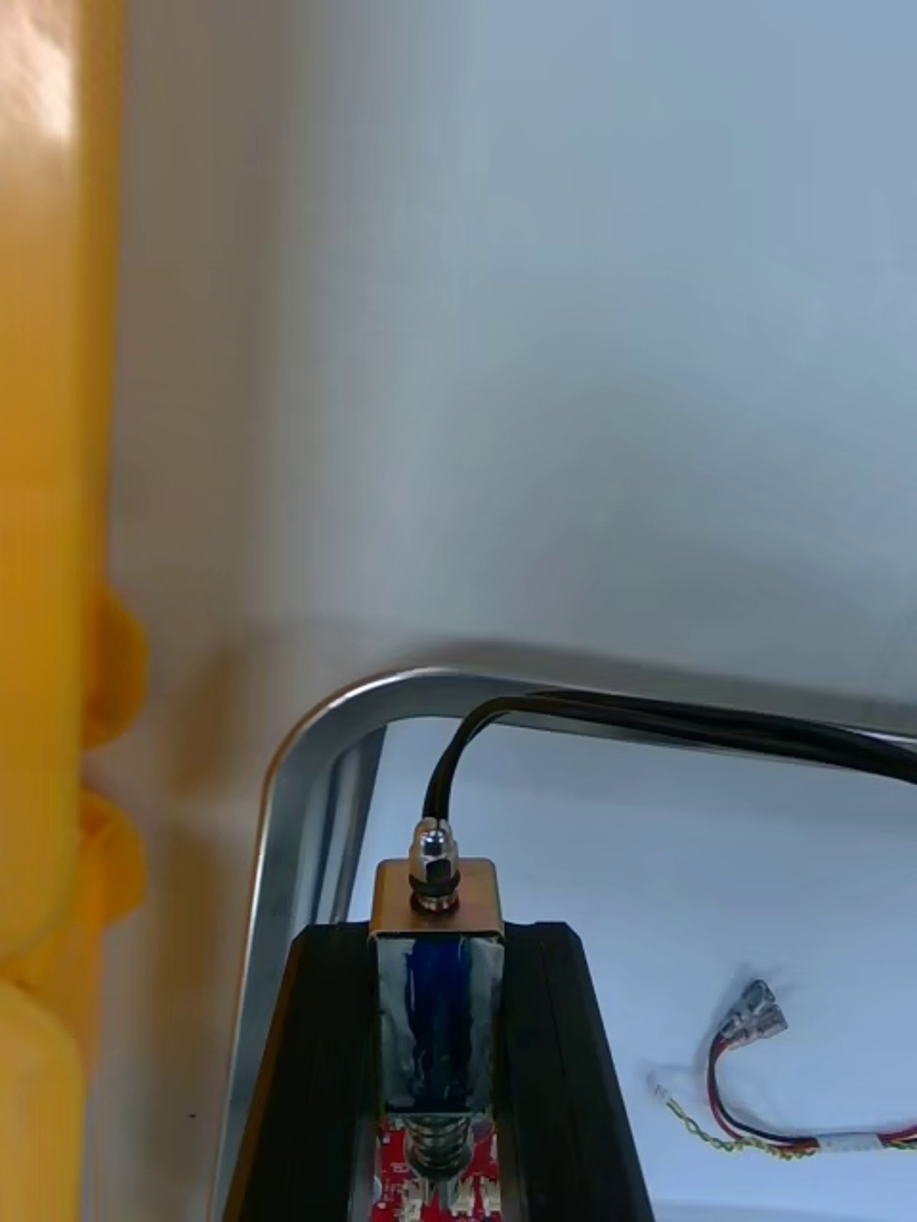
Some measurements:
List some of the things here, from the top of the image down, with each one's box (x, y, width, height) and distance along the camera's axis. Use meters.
1. yellow plastic bin: [0, 0, 145, 1222]; 0.116 m
2. metal tray: [210, 668, 506, 552]; 0.175 m
3. wire harness with connector: [651, 980, 266, 179]; 0.239 m

